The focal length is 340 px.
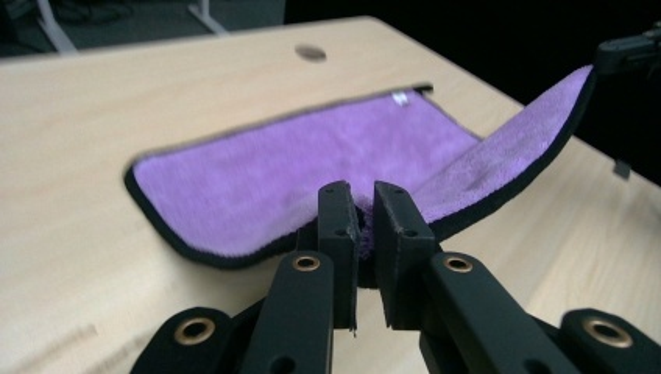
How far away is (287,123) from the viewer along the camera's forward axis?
1.209ft

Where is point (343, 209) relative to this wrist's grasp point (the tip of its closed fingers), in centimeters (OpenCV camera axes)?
(-0.6, -0.2, -2.5)

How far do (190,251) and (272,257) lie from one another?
2.27 inches

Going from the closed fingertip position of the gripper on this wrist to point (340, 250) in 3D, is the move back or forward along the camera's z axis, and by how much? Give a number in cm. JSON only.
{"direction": "back", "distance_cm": 3.7}

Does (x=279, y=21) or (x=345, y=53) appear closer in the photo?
(x=345, y=53)

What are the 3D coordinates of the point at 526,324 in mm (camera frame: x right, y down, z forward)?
(30, 21, 52)

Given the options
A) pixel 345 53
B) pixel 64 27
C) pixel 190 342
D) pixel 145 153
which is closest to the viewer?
pixel 190 342

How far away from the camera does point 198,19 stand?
6.784ft

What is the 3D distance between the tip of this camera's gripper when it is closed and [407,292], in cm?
4.1

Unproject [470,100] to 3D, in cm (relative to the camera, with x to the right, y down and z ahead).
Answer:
(21.2, -13.2, 51.4)

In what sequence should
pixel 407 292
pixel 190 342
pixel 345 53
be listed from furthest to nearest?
pixel 345 53
pixel 407 292
pixel 190 342

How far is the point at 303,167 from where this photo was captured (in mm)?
328

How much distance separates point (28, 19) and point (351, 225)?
2307 millimetres

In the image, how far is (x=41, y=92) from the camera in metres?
0.318

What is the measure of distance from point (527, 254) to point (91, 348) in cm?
34.9

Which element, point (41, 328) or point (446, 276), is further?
point (41, 328)

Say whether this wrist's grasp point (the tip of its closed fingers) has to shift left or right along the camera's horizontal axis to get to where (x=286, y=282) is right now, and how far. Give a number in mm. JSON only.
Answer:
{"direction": "left", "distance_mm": 18}

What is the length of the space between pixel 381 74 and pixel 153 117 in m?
0.320

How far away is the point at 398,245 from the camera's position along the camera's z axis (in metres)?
0.075

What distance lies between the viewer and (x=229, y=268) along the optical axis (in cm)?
24.0

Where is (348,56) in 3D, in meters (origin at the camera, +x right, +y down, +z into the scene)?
(0.027, -0.201, 0.519)

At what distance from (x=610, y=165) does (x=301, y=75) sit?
0.451 meters

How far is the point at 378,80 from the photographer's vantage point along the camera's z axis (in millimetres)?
489

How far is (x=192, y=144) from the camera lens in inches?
12.45

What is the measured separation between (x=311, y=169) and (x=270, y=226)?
0.271 ft

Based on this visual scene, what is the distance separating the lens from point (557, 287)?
11.83 inches

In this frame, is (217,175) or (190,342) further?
(217,175)
